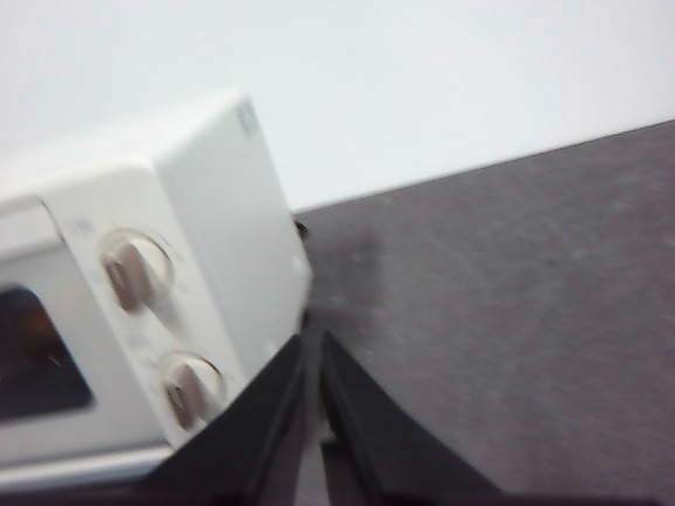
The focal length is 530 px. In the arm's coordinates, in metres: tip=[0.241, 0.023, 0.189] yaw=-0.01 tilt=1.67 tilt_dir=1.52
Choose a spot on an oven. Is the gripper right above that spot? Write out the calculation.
Oven: at (159, 294)
Spot straight below the gripper: below the picture
Gap right in the picture ≈ -0.090 m
Gap up in the picture ≈ 0.148 m
Picture right, in the arm's axes = (cos(yaw), sin(yaw)) = (cos(-0.01), sin(-0.01)) = (1.000, -0.010)
Picture up, in the arm's axes = (-sin(yaw), cos(yaw)) = (0.010, 1.000)
Move = gap right · picture right + gap up · picture up = -0.090 · (1.000, -0.010) + 0.148 · (0.010, 1.000) = (-0.089, 0.149) m
Target = tip + move = (0.241, 0.023) + (-0.089, 0.149) = (0.152, 0.172) m
Length of the move = √((-0.089)² + 0.149²) = 0.174 m
Lined up (within 0.02 m)? 0.174 ≥ 0.02, so no
